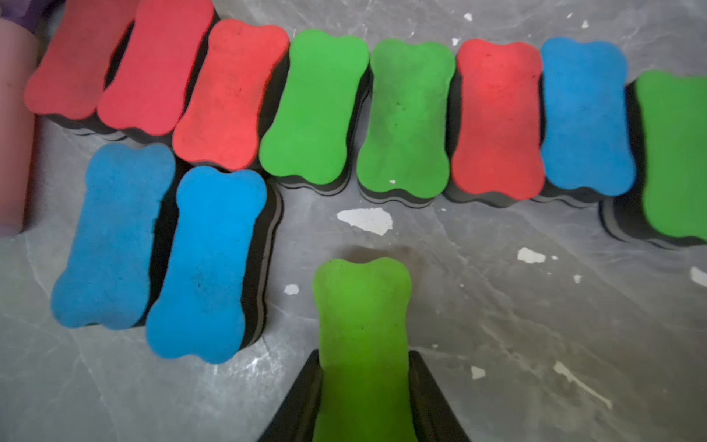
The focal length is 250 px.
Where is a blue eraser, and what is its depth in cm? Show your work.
Location: (585, 151)
Endpoints: (587, 43), (588, 187)
Size in pixels = √((588 - 587)² + (187 - 43)²) = 144 px
Real size ≈ 6.6 cm
Distance from the camera = focal length × real size / size in pixels = 250 × 6.6 / 144 = 11.5 cm
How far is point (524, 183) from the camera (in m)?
0.10
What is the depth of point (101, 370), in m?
0.11
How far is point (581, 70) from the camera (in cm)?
11.2
